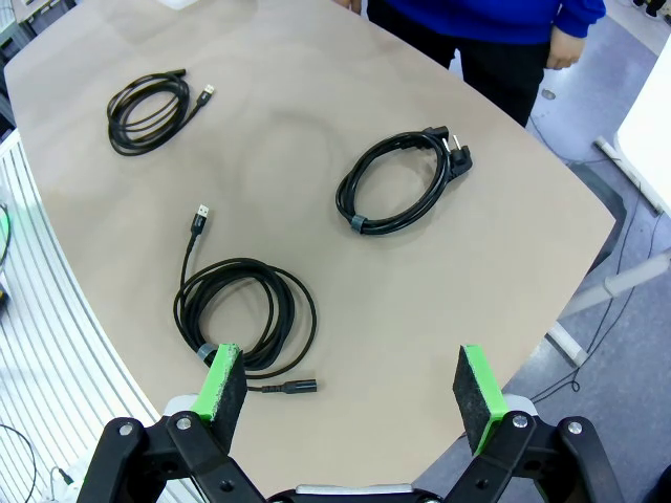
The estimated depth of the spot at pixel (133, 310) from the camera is 404 millimeters.
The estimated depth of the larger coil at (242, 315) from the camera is 400 millimeters.
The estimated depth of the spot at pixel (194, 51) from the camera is 539 millimeters.
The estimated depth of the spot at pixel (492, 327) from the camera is 391 millimeters.
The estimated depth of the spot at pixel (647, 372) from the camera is 1156 millimeters.
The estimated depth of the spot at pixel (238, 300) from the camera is 406 millimeters.
